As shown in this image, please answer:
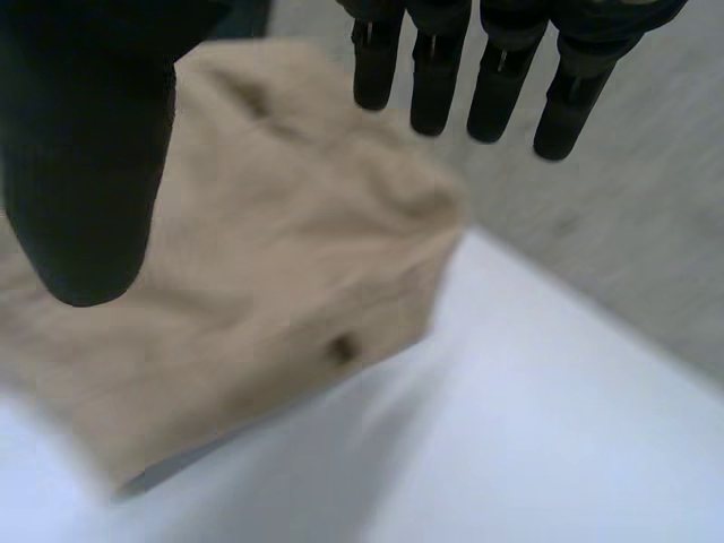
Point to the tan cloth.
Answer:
(249,282)

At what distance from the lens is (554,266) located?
0.584m

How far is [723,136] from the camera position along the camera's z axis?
45.0cm

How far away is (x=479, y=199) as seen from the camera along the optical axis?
2.009 feet
